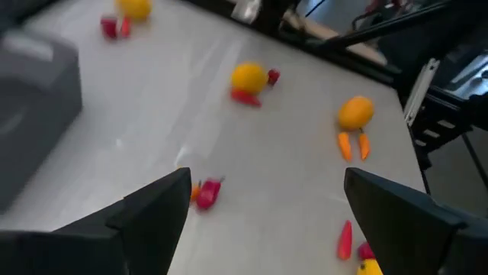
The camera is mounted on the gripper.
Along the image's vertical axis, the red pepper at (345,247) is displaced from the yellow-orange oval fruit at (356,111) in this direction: down.
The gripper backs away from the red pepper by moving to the left.
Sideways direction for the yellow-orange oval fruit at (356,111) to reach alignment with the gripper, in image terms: left.
